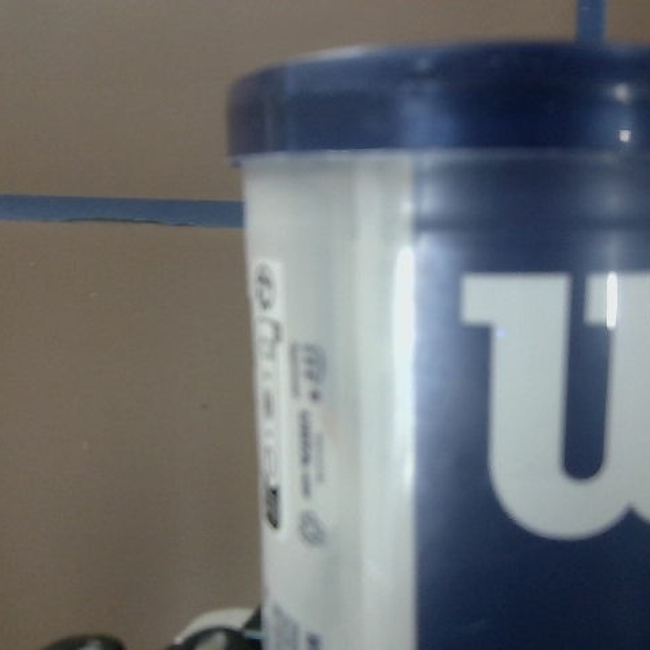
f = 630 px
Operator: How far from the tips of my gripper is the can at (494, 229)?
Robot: 10.4 cm
